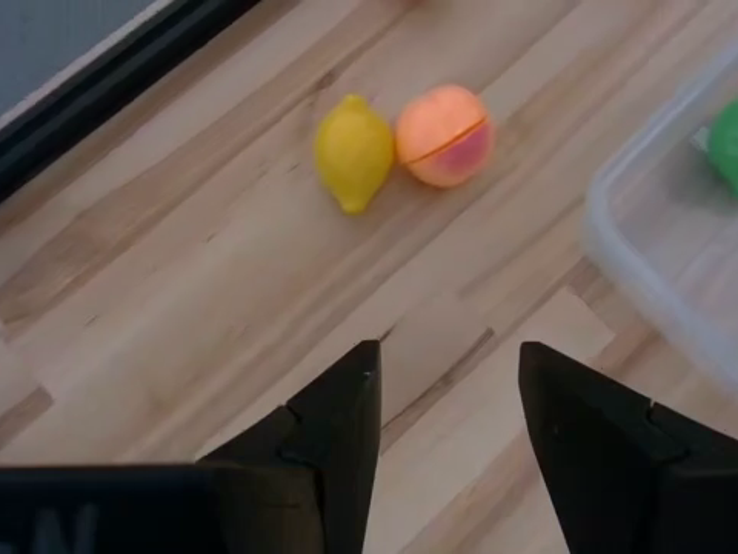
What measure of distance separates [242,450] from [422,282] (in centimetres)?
22.7

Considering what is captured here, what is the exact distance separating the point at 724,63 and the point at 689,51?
91mm

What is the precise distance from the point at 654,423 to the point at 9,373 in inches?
12.52

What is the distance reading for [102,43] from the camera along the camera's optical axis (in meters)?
0.30

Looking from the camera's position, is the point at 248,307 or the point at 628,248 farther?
the point at 248,307

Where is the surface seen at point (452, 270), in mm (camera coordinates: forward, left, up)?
(285, -49, 4)

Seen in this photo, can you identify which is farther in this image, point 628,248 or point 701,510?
point 628,248

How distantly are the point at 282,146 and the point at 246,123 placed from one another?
25mm

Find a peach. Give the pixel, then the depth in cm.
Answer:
(446, 134), 25.1 cm

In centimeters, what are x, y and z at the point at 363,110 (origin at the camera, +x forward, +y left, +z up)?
(26.3, 0.2, 8.8)

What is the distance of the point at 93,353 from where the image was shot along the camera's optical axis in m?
0.28

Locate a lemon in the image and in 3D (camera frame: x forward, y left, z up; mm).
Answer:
(352, 151), at (257, 8, 64)

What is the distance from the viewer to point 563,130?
296 mm

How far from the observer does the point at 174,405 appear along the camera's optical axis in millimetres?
277

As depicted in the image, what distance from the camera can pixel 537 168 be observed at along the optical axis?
0.961 feet

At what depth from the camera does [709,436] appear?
6.1cm

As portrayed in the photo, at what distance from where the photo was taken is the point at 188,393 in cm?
27.7

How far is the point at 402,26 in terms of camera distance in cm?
30.7

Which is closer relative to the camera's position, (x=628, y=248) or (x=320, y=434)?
(x=320, y=434)
